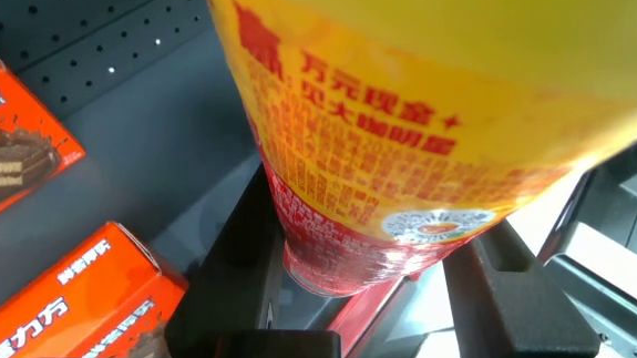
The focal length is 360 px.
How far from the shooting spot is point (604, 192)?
427 mm

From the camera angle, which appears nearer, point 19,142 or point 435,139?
point 435,139

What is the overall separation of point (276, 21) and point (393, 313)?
0.245 meters

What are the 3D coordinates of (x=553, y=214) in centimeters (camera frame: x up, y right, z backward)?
(-4.5, 29.7, -44.8)

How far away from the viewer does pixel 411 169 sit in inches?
1.71

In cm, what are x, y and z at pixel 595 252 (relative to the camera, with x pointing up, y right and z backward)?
(-7.9, 30.0, -38.1)

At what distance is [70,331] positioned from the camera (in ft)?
0.488

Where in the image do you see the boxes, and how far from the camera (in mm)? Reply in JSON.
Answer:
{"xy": [75, 306], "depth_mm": 152}

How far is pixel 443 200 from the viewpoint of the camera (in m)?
0.048

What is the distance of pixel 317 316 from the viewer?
0.792 feet

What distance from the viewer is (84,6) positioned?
0.931 ft

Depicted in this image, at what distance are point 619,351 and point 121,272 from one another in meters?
0.478

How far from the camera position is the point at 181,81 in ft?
1.160

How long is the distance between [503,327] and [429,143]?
0.045m

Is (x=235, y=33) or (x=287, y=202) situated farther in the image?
(x=287, y=202)

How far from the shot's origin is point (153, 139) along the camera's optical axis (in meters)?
0.315

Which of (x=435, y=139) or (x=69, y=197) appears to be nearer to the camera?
(x=435, y=139)

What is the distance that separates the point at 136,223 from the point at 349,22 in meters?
0.282
